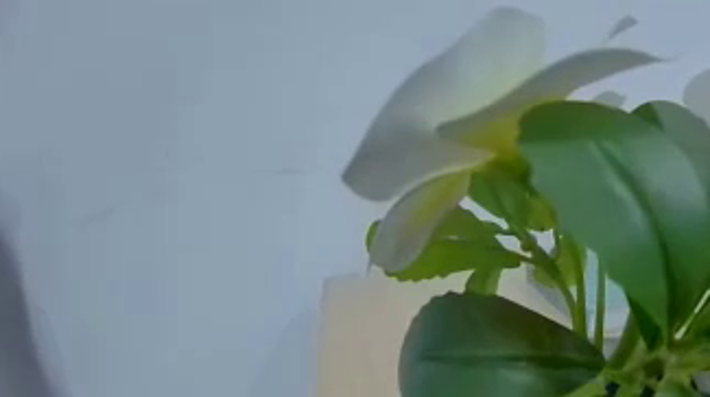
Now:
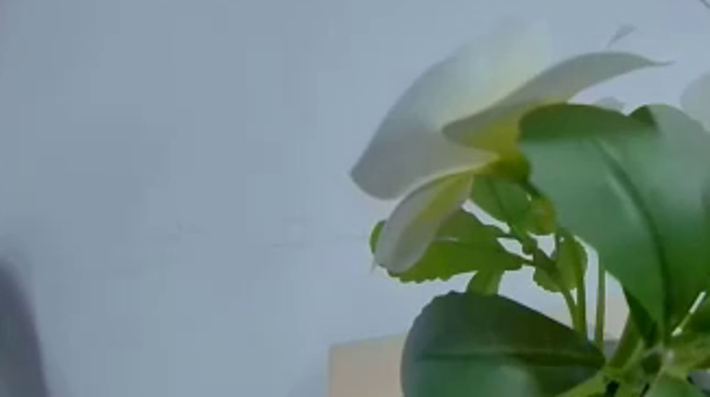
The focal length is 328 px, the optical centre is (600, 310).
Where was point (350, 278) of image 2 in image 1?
[348, 207]
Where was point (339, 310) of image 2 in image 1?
[336, 243]
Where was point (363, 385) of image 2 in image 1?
[358, 313]
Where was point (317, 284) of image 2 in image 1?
[313, 215]
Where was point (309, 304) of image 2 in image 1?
[303, 236]
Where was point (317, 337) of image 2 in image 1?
[313, 271]
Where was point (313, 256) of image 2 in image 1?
[308, 184]
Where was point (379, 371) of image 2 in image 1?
[376, 301]
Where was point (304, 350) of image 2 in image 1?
[299, 286]
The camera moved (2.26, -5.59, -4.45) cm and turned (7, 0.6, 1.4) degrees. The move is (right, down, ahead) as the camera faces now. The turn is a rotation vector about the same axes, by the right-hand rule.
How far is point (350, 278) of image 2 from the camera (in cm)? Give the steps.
Match in image 1: (348, 207)
Lens distortion: too large to triangulate
Depth by eye ≈ 61.9 cm
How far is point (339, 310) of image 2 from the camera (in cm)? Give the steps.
Match in image 1: (336, 243)
Lens distortion: too large to triangulate
Depth by eye ≈ 61.5 cm
